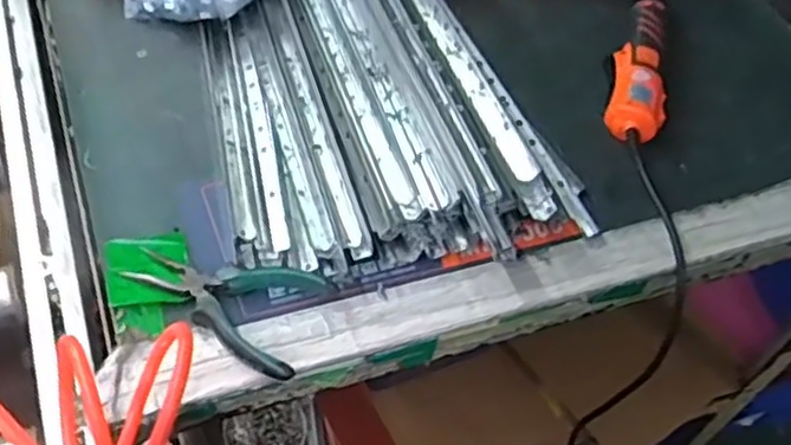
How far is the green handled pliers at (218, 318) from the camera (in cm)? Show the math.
Edge pixels: (119, 272), (329, 288)
Actual size across the view ≈ 15.3 cm
Size in pixels = √((329 - 119)² + (288 - 272)²) = 211 px
Focal length ≈ 780 px
Distance = focal length · actual size / size in pixels = 780 · 15.3 / 211 = 56.6 cm
